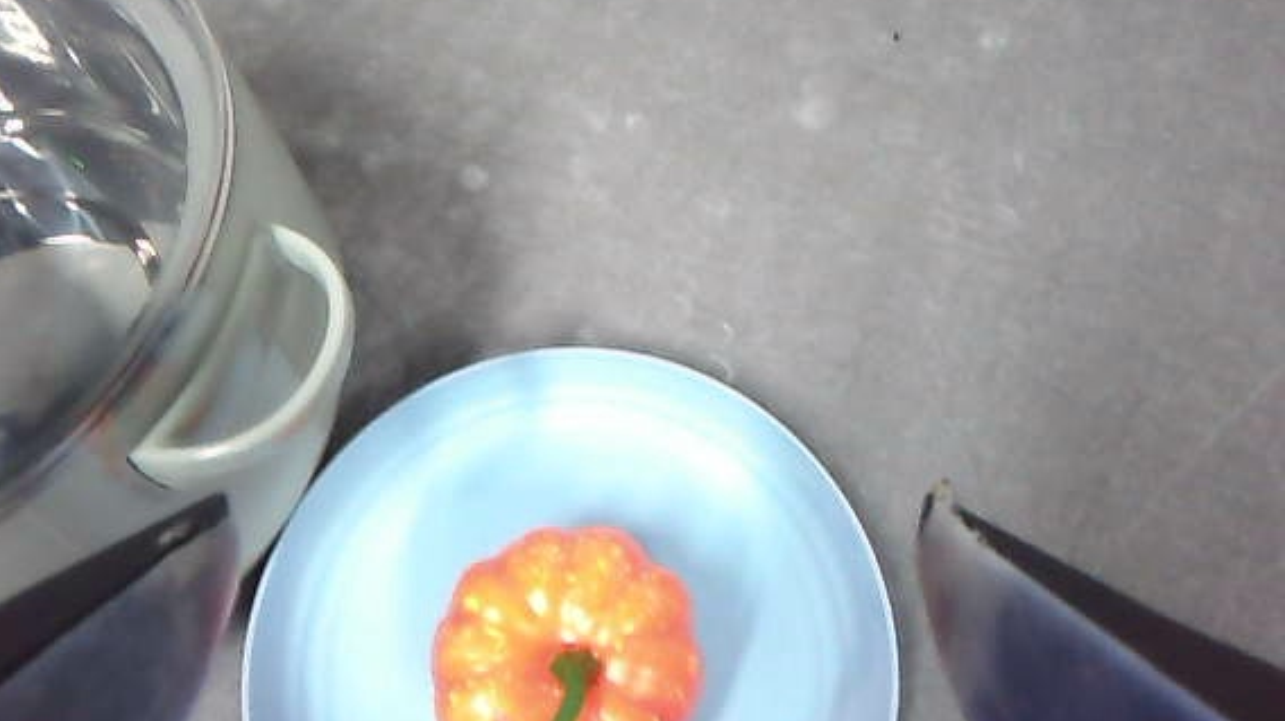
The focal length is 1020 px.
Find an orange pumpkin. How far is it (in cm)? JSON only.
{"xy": [568, 661], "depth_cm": 27.9}
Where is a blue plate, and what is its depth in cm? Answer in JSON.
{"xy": [568, 439], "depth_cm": 36.7}
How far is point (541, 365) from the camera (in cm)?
36.0
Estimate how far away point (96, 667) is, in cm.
9.6
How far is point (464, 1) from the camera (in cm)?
47.1
